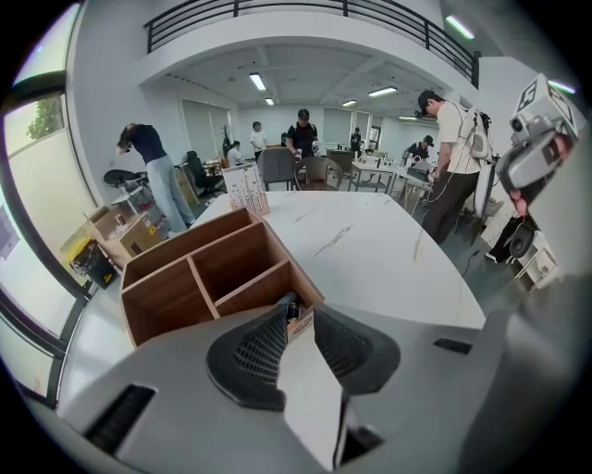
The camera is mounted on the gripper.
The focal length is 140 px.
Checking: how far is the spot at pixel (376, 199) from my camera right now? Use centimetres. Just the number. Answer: 49.1
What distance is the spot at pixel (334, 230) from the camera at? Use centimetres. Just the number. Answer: 34.6
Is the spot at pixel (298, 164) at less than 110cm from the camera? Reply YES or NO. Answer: NO
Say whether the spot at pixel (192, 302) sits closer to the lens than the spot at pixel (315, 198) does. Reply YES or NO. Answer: YES
